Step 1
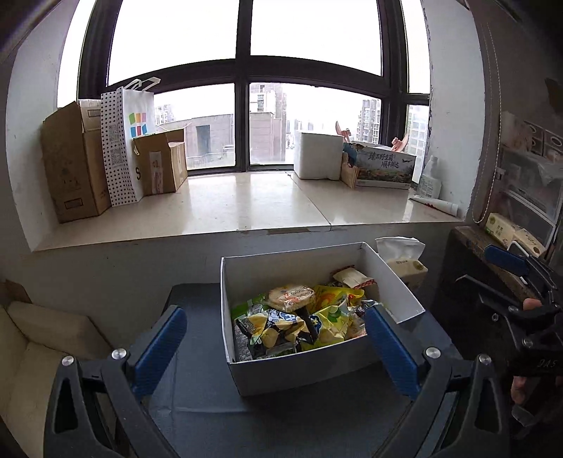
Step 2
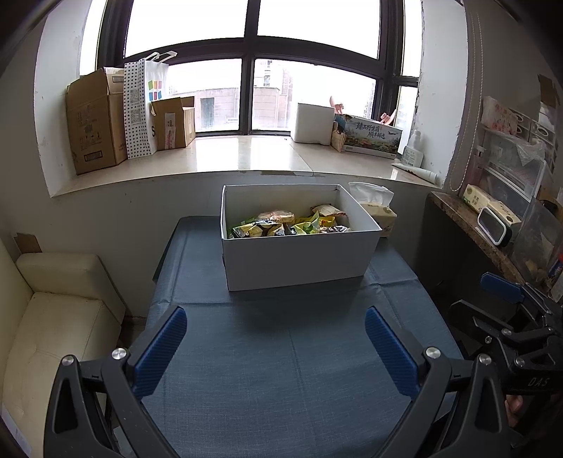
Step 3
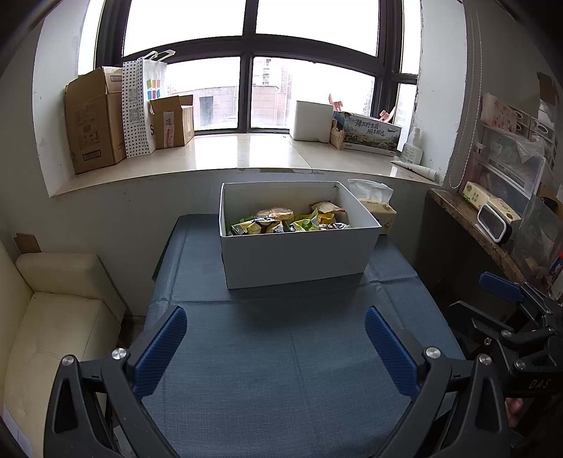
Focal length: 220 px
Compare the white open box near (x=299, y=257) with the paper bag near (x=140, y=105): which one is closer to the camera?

white open box

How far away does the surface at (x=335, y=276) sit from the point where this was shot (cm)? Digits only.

42

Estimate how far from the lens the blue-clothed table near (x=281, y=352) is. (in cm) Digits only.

30

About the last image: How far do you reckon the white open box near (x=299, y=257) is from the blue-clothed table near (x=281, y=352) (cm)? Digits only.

16

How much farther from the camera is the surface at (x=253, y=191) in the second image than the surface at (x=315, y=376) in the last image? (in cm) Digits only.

22

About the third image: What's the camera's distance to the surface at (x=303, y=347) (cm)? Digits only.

31

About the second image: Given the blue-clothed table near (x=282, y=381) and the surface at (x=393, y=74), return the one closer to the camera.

blue-clothed table near (x=282, y=381)

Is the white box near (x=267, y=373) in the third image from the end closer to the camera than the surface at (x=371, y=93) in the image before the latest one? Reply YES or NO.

YES.

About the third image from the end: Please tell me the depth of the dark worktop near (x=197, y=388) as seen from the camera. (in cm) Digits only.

27

